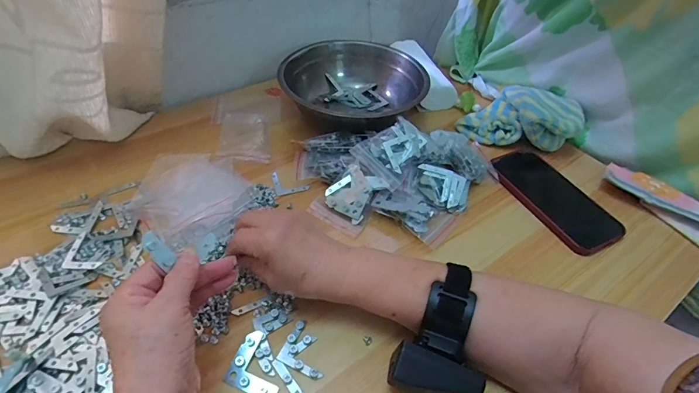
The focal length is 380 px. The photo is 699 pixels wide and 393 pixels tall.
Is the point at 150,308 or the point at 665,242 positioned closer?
the point at 150,308

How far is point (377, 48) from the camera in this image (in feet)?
2.066

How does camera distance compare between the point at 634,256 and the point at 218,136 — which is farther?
the point at 218,136

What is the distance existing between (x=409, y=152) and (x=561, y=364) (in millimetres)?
259

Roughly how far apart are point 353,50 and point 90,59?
373 millimetres

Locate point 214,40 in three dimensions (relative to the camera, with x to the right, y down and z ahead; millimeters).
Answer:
(-203, -236, 575)

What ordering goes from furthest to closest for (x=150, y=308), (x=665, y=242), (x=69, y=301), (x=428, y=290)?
(x=665, y=242), (x=69, y=301), (x=428, y=290), (x=150, y=308)

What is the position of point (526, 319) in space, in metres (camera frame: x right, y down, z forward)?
(0.136, 0.094, 0.294)

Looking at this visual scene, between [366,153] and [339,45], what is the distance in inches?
9.95

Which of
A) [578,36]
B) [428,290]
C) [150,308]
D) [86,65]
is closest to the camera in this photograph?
[150,308]

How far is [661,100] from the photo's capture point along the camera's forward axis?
490 millimetres

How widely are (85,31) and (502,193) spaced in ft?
1.630

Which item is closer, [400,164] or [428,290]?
[428,290]

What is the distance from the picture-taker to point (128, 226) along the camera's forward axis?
41.8 centimetres

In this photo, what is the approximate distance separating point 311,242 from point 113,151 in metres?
0.356

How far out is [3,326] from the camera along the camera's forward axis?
13.31 inches

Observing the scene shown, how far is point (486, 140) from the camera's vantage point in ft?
1.798

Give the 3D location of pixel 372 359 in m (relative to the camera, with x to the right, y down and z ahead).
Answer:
(0.020, 0.142, 0.332)

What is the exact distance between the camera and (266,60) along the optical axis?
25.34 inches

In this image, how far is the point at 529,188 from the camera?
51.3 cm

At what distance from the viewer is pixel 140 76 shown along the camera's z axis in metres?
0.520

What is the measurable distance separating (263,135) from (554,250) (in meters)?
0.395

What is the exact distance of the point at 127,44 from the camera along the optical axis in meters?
0.480
